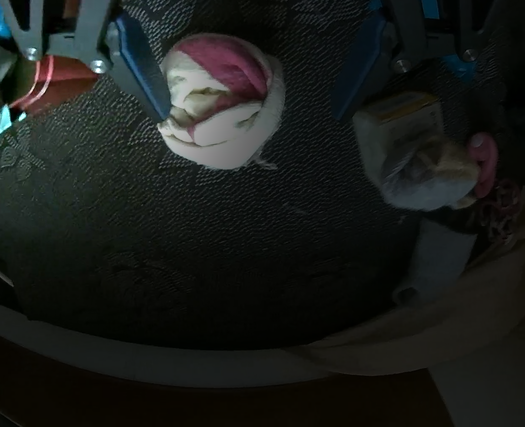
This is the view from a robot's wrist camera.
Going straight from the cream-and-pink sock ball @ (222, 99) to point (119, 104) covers 7.8 cm.
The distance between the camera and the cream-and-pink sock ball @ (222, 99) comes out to 10.5 cm.
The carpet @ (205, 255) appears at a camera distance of 19.4 cm.
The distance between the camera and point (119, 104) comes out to 13.3 cm.
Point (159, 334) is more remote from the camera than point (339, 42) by 11.0 cm.
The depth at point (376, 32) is 5.7 cm.
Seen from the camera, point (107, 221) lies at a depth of 17.1 cm.
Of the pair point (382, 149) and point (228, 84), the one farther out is point (382, 149).
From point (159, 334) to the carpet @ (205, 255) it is 12.6 cm.
